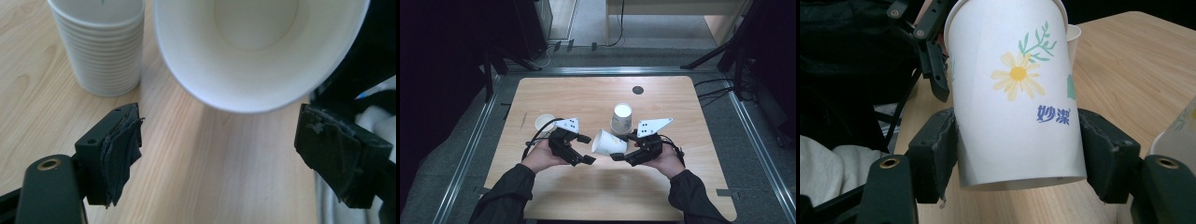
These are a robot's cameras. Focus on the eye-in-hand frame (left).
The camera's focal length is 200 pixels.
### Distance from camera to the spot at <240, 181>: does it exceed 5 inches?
Yes

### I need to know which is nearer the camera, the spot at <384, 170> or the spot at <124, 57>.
The spot at <384, 170>

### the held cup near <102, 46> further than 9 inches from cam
No

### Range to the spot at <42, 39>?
9.4 inches

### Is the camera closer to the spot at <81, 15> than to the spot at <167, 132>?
Yes

